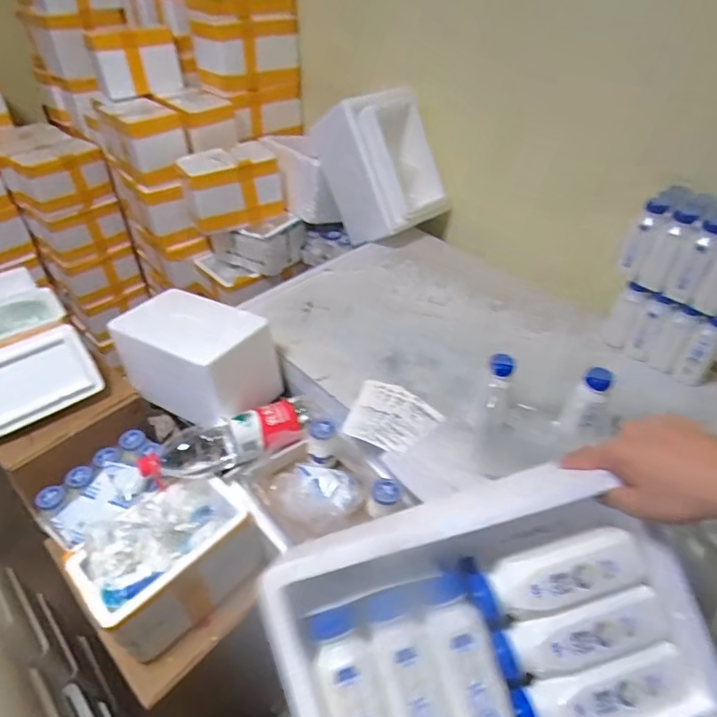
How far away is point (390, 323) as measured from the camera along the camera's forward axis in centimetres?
111.0

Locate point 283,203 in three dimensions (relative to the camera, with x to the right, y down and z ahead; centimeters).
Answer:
(-22.1, -45.6, 147.3)

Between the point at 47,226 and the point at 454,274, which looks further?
the point at 47,226

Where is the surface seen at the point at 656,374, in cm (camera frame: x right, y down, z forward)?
(58.5, 3.2, 98.3)

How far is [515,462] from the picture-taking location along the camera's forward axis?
79.7 cm

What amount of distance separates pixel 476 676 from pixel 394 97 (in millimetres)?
1157

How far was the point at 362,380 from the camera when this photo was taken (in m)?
0.968

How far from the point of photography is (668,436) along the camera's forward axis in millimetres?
413

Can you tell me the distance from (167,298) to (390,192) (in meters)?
0.615

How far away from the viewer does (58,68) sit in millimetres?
1630

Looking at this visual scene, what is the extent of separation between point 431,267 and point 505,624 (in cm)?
90.6

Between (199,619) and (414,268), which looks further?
(414,268)

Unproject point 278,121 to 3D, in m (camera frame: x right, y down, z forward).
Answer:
(-0.260, -0.765, 1.620)

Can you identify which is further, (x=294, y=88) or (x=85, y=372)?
(x=294, y=88)

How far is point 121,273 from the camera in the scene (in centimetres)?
187.6

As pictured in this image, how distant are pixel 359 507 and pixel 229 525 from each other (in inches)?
8.29

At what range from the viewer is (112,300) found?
1.816 meters

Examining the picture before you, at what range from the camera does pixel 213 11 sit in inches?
53.10

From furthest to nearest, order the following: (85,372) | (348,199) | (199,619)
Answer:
(348,199)
(85,372)
(199,619)

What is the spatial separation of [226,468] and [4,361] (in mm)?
458

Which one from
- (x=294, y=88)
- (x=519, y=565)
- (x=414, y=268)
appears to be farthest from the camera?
(x=294, y=88)

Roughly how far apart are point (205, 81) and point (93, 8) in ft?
1.646

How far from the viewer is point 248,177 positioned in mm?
1372
